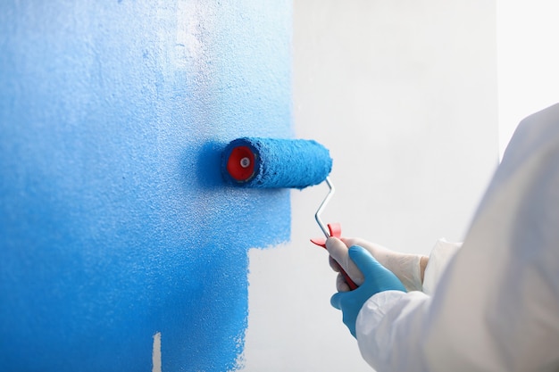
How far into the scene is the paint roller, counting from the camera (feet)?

4 ft.

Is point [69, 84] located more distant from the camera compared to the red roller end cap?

No.

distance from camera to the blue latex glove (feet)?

4 ft.

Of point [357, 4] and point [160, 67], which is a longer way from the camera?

Point [357, 4].

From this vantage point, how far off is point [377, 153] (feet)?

5 ft.

